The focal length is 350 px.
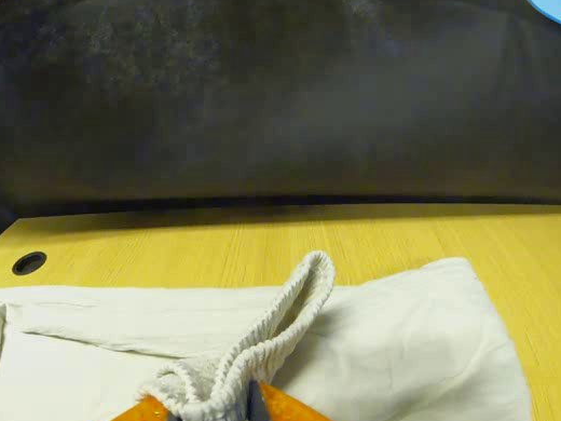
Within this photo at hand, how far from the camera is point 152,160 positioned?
15.03 inches

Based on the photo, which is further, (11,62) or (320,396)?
(11,62)

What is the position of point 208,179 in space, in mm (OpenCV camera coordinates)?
(-85, -43, 409)

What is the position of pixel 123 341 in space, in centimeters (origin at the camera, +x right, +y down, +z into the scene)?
(-14.1, 13.7, 27.2)

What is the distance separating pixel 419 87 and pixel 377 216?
20.3 cm

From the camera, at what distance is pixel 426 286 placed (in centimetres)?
26.5

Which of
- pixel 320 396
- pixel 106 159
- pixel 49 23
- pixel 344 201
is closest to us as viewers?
pixel 320 396

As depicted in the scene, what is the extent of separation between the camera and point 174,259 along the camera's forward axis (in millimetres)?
410

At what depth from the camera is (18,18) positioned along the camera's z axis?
0.754ft

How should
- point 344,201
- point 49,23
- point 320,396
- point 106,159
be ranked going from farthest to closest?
point 344,201, point 106,159, point 49,23, point 320,396

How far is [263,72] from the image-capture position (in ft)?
1.082

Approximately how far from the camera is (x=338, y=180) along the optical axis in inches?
16.71

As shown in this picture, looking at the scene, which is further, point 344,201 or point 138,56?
point 344,201

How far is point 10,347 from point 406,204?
1.823ft

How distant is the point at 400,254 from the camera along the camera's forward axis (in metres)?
0.386

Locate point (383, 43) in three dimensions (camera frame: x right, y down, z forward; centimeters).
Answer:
(11.8, -20.0, 31.7)

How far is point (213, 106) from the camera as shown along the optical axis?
1.135ft

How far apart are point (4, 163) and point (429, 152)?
0.547 metres

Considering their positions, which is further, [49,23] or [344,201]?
[344,201]

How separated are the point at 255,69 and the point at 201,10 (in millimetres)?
89

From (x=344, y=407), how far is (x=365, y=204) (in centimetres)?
36.1

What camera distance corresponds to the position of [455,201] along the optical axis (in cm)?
46.6

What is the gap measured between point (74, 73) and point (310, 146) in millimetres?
275
